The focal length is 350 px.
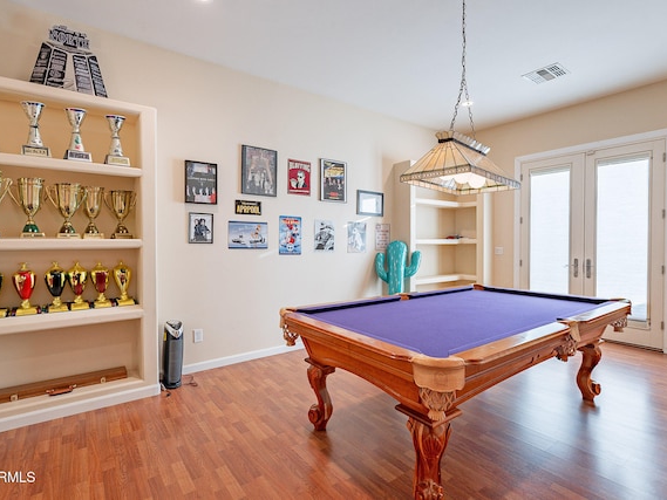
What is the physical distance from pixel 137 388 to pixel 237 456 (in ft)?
4.09

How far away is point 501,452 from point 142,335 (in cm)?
271

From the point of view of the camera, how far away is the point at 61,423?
7.81 ft

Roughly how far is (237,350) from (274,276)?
87 cm

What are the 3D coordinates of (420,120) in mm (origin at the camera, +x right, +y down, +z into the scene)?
(1263, -1908, 5140)

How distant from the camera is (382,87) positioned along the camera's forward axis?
3995mm

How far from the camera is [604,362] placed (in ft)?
12.0

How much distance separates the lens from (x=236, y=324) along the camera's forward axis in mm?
3618

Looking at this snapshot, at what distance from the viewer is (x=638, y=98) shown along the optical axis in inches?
161

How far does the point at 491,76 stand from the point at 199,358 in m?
4.19

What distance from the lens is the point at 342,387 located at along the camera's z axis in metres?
3.04

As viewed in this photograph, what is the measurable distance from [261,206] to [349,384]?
2007 millimetres

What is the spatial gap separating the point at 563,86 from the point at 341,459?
444 centimetres

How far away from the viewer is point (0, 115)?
2488mm

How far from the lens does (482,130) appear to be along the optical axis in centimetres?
562

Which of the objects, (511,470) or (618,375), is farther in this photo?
(618,375)

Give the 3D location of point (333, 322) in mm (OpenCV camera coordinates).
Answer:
(-3, 431, 2067)

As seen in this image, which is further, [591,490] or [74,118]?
[74,118]

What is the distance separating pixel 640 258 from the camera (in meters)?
4.12

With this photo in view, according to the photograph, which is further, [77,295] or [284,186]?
[284,186]

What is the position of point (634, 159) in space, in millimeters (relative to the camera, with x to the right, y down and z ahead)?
(3520, -1057, 4166)

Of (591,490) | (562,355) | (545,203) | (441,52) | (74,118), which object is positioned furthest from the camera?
(545,203)

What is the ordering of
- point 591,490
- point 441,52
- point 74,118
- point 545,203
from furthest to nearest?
point 545,203, point 441,52, point 74,118, point 591,490
